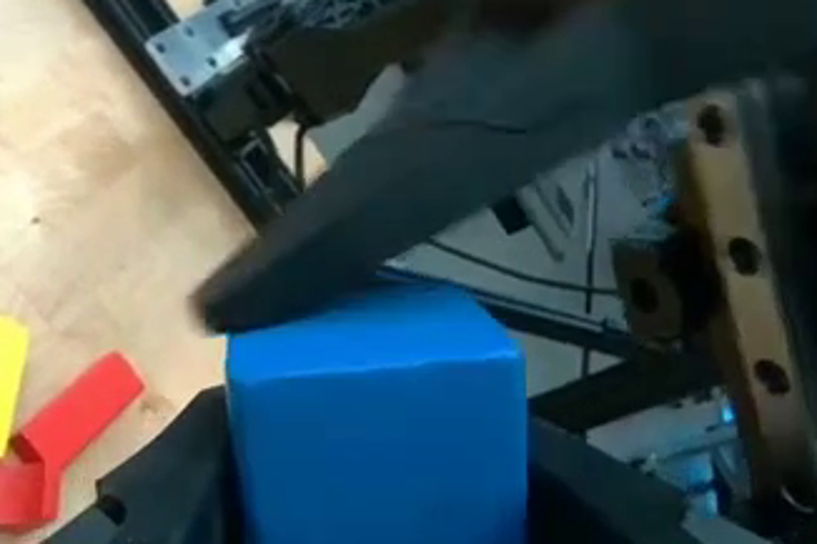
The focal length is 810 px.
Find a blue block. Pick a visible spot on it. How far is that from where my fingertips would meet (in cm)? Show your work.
Where the fingertips would meet: at (368, 438), depth ≈ 11.0 cm
Blue block: at (377, 387), depth ≈ 7.9 cm
Forward = object depth − fingertip depth = 7.9 − 11.0 = -3.1 cm
Right of the fingertips ≈ -0.2 cm
Down from the fingertips ≈ -1.0 cm
Total distance = √(forward² + right² + down²) = √((-3.1)² + (-0.2)² + (-1.0)²) = 3.3 cm
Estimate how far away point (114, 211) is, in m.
0.554
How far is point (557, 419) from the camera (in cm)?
68.8
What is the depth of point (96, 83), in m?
0.595
